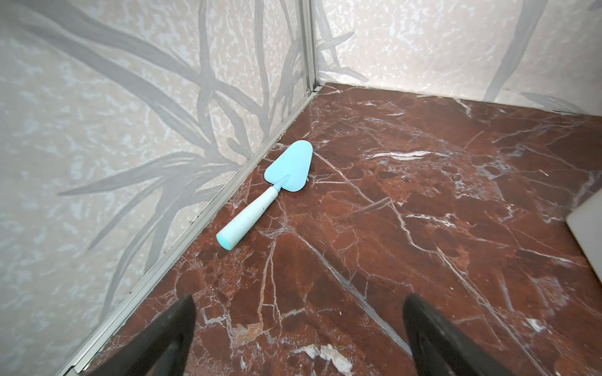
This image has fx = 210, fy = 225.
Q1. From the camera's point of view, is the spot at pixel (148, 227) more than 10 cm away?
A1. Yep

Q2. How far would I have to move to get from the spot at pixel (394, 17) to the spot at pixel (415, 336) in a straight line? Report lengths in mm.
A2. 509 mm

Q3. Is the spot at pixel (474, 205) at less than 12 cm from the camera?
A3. Nope

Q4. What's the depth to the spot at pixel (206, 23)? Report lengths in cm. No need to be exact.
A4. 31 cm

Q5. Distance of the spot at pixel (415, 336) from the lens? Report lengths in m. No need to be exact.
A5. 0.09 m

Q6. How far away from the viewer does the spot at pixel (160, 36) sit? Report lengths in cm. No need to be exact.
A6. 26 cm

